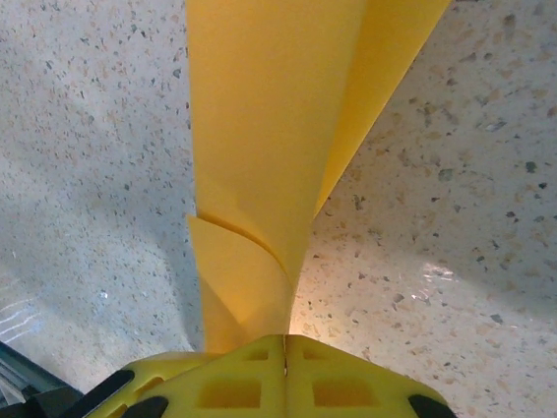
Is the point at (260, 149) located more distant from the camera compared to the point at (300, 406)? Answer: yes
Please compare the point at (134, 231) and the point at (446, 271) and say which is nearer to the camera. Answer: point at (446, 271)
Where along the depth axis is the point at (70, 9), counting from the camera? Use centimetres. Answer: 16.6
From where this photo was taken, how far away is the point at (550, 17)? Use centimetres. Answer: 7.3
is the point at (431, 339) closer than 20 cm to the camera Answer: yes
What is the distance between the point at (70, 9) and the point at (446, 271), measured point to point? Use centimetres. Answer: 18.1
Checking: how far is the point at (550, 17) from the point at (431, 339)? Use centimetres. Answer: 8.5
